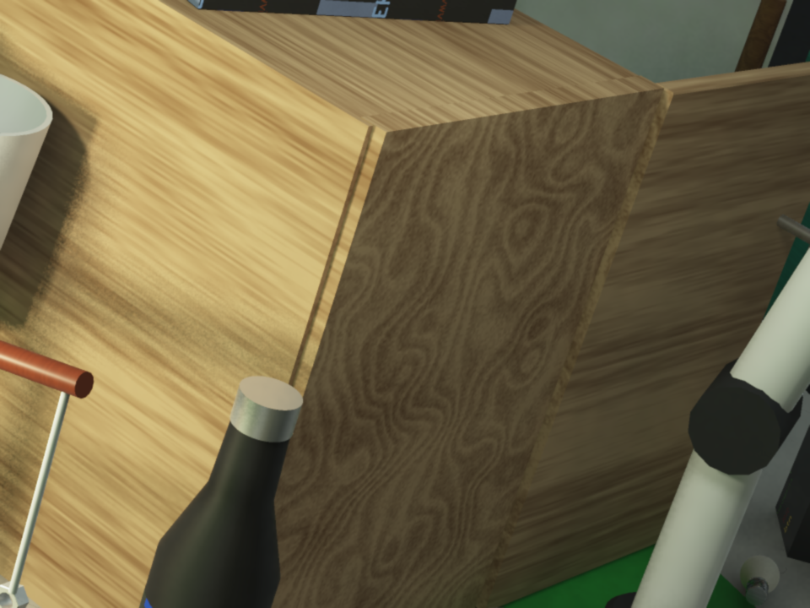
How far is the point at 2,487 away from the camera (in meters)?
1.312

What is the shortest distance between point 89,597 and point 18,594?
242 mm

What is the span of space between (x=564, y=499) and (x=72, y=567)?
31.4 centimetres

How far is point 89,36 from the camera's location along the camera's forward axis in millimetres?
1217

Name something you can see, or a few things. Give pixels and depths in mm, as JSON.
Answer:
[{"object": "bulb", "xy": [758, 578], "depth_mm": 1537}]

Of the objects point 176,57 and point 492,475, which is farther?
point 492,475

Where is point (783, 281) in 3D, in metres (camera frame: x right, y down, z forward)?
(0.637, -0.038, 4.059)

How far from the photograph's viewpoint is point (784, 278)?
4.057 meters

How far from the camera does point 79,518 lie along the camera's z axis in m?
1.277

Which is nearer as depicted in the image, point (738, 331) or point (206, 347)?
point (206, 347)

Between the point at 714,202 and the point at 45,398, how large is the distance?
0.402 metres

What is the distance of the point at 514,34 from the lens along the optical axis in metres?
1.306

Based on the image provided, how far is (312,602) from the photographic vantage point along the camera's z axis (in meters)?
1.278

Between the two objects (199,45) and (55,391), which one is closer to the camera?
(199,45)

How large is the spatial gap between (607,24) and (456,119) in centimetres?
166.8

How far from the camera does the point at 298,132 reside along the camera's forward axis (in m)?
1.141

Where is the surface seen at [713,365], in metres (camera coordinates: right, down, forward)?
(0.192, 0.038, 1.505)

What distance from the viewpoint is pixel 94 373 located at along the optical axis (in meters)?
1.252
